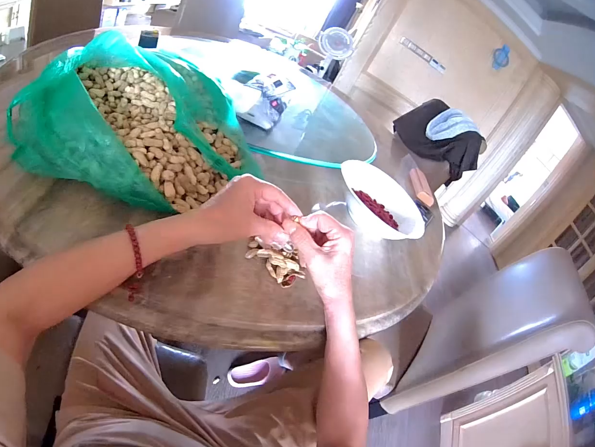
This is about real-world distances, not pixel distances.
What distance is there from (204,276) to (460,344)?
0.769 m

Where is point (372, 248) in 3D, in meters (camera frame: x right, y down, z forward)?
(0.140, 0.043, 0.538)

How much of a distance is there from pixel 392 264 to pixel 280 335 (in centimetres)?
28.5

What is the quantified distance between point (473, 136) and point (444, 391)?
1.072 m

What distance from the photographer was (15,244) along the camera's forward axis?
0.771 feet

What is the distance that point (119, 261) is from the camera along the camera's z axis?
0.840 feet

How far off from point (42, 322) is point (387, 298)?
48.5 centimetres

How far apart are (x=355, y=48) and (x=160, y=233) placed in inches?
101.81

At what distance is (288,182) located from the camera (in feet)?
1.755

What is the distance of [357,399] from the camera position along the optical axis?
32.8 centimetres

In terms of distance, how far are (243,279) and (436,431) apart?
151.6cm

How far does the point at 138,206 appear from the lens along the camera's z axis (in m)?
0.328

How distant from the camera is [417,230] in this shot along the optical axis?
55.7 centimetres

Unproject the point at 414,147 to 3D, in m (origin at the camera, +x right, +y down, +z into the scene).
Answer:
(0.574, -0.371, 1.330)

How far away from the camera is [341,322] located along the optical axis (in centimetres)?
33.7

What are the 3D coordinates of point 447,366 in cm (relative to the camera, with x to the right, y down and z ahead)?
(42.0, 35.9, 65.5)

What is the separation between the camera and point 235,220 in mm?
304

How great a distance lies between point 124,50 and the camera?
0.365 meters
